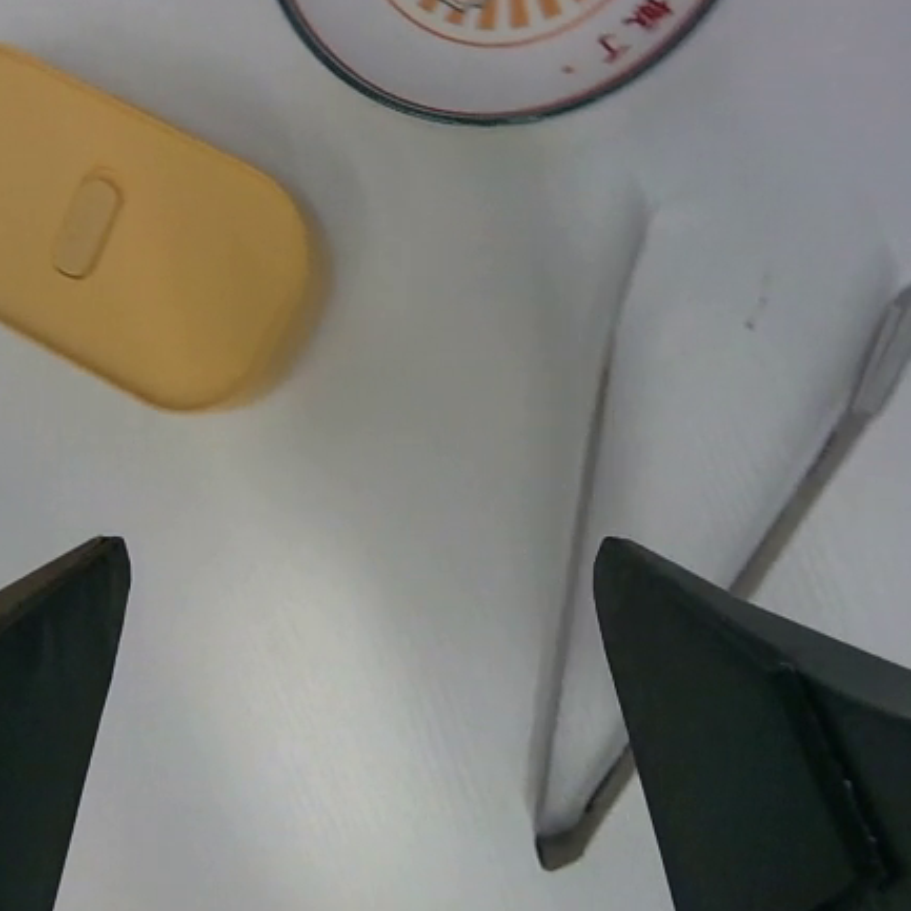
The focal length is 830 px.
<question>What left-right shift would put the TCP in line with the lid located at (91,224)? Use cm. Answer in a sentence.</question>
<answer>I'd say 10.8 centimeters left.</answer>
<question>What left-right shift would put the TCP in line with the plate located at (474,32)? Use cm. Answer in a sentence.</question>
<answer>I'd say 4.7 centimeters right.</answer>
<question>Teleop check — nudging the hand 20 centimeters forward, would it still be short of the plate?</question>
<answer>yep</answer>
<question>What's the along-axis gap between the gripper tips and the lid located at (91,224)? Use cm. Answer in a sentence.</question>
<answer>The lid located at (91,224) is 19.9 centimeters ahead.</answer>
